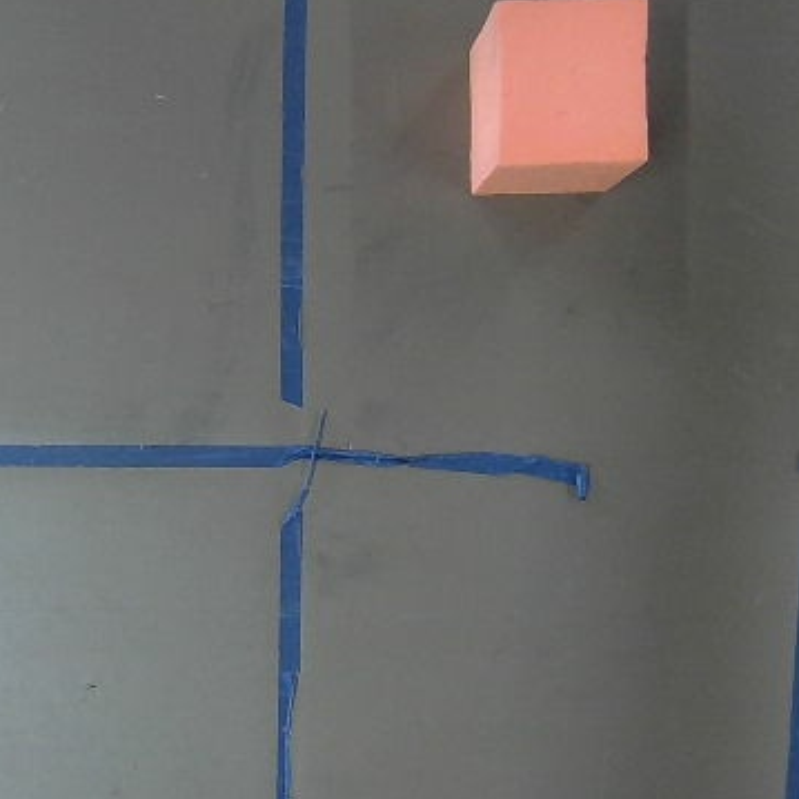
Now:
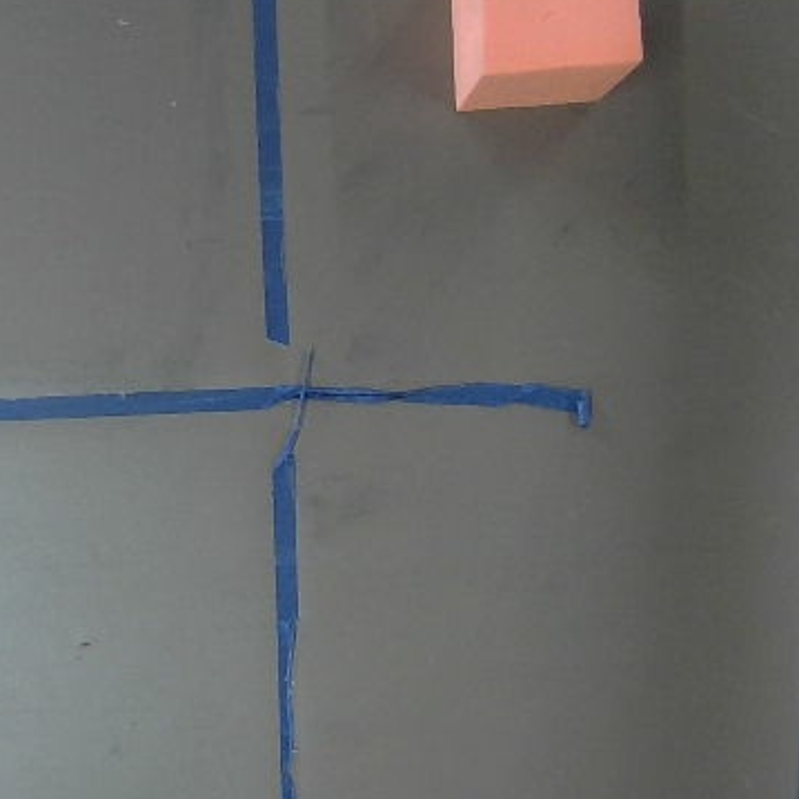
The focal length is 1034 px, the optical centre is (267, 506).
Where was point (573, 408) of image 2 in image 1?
[572, 480]
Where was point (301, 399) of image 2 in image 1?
[312, 459]
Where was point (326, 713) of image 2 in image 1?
[322, 764]
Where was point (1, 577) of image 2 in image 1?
[14, 617]
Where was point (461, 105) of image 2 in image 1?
[476, 190]
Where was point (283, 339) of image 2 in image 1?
[297, 401]
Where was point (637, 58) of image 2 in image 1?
[643, 157]
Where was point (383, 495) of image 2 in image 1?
[387, 555]
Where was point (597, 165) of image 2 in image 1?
[603, 252]
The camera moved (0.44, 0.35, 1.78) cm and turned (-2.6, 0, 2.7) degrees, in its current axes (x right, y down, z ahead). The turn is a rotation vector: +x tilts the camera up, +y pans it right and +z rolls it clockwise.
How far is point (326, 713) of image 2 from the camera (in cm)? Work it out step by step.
In image 1: (322, 764)
Lens distortion: small
With the camera's turn undone = (322, 764) rotated by (2.6, 0, -2.7) degrees = (332, 712)
Parallax in x = 332 - 326 = 6 px, too small to triangulate
Depth by eye ~ 47.5 cm
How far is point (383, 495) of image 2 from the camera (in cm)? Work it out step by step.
In image 1: (387, 555)
Lens distortion: small
With the camera's turn undone = (387, 555) rotated by (2.6, 0, -2.7) degrees = (388, 502)
Parallax in y = 502 - 495 = 7 px, too small to triangulate
Depth by eye ~ 45.8 cm
